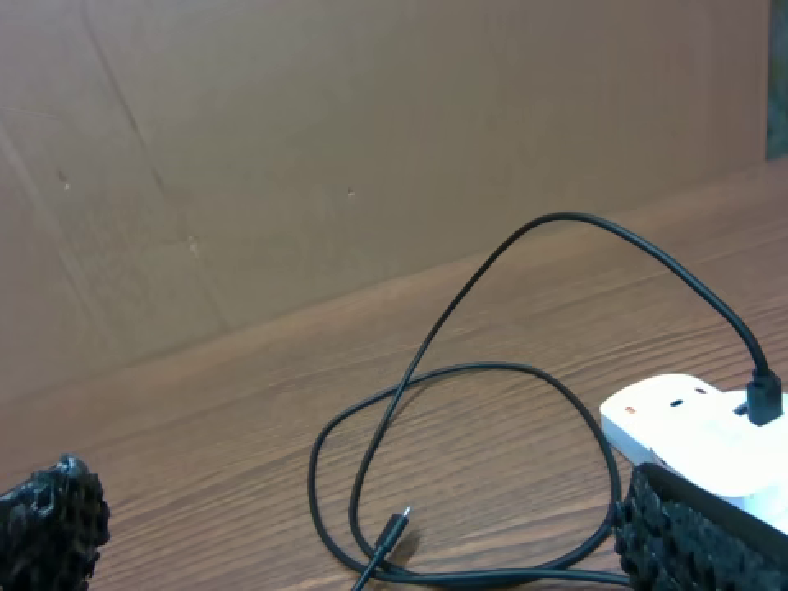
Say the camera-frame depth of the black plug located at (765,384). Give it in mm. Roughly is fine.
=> 231 mm
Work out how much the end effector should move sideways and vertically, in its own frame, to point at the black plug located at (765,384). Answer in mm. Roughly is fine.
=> 173 mm to the right, then 62 mm down
